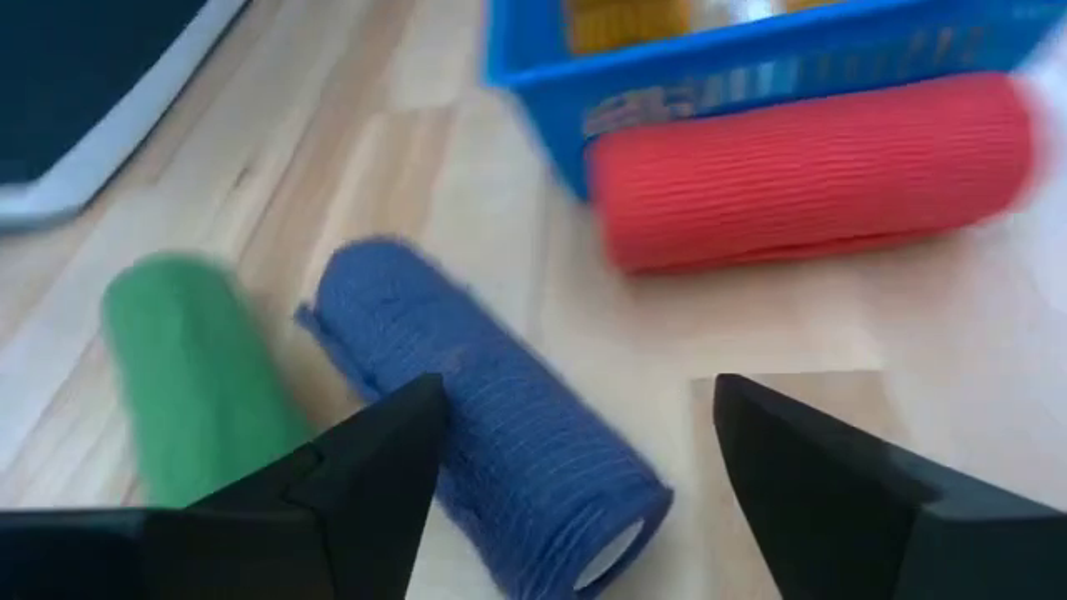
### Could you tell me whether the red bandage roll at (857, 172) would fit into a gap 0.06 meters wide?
yes

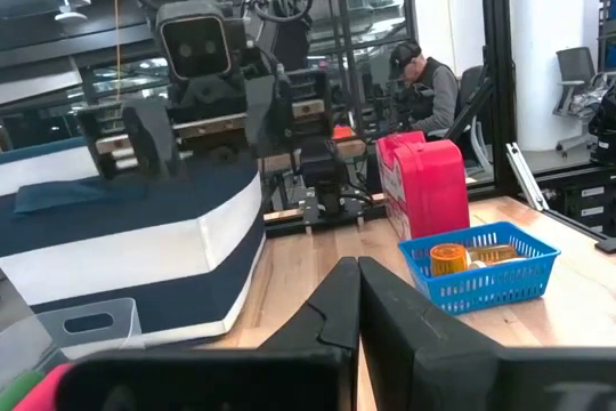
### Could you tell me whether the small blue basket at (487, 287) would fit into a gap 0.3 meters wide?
yes

